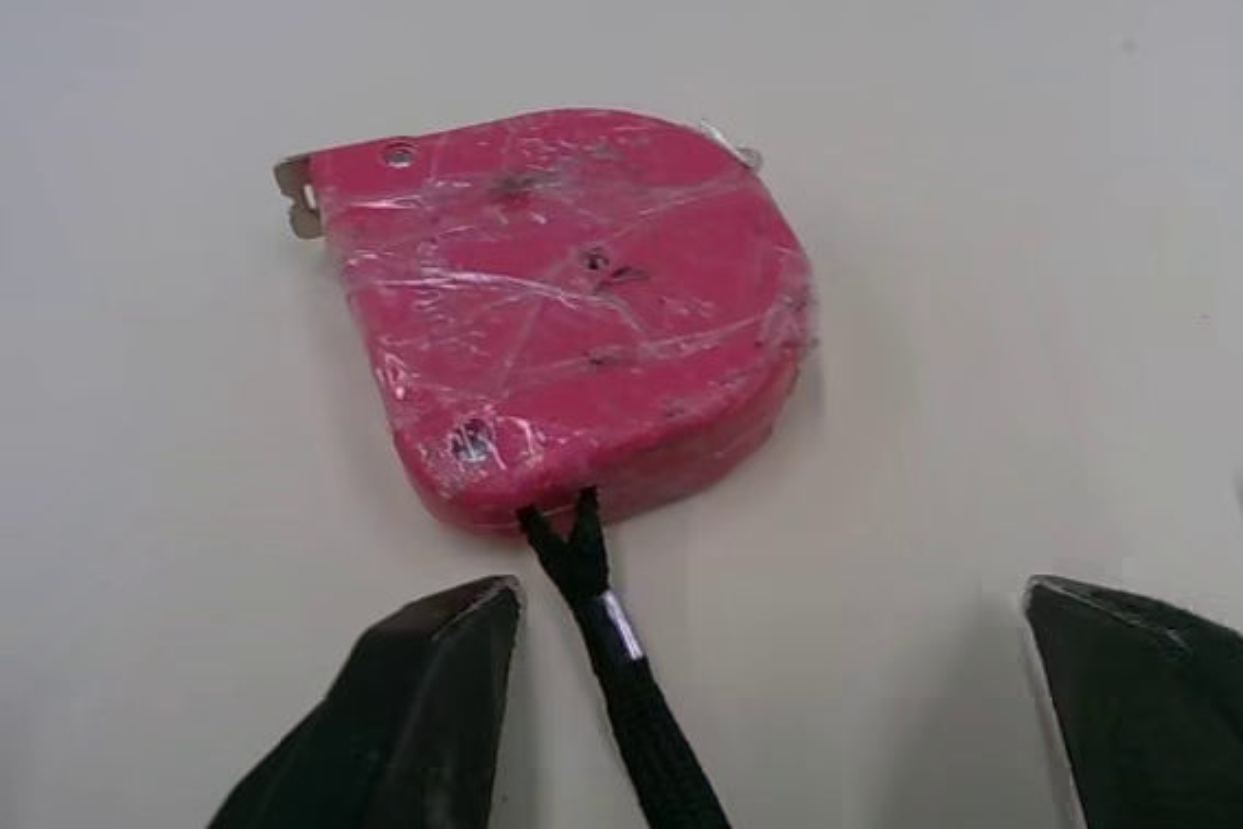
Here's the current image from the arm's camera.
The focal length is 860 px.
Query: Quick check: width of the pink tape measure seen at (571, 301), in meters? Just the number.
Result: 0.055
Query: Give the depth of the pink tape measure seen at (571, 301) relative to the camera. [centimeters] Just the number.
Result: 10.4
